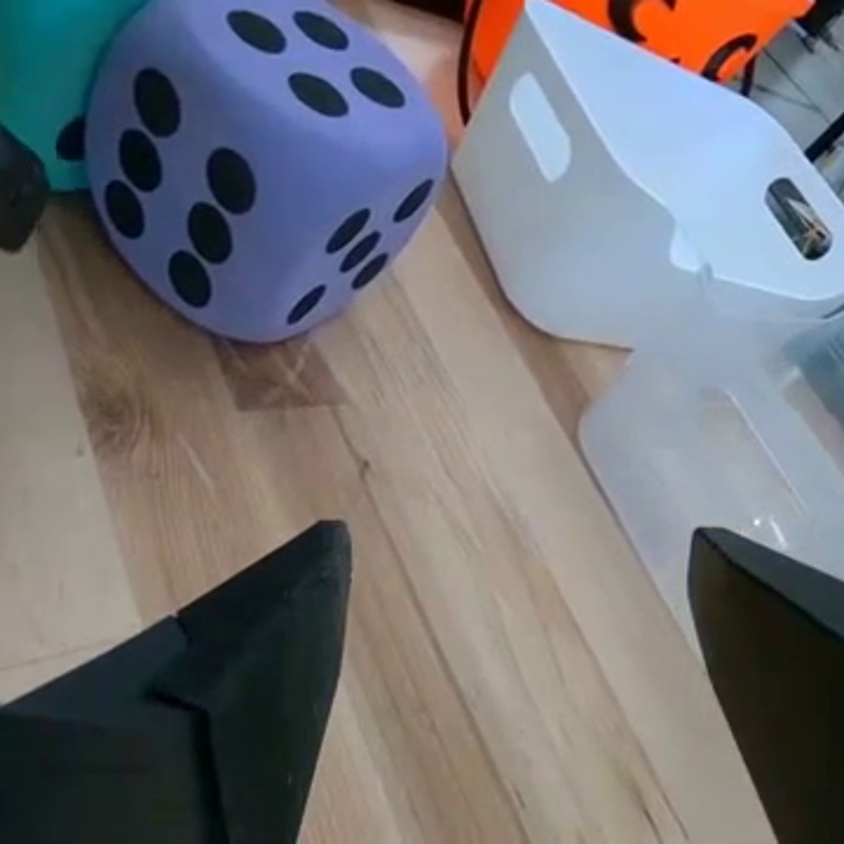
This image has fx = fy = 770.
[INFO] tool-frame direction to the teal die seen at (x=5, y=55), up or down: Up.
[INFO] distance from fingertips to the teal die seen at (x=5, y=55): 19.0 centimetres.
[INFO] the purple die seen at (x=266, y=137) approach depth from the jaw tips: 10.6 centimetres.
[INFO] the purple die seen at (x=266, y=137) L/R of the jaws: Left.
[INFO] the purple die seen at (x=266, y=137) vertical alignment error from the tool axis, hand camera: 5.6 centimetres up.
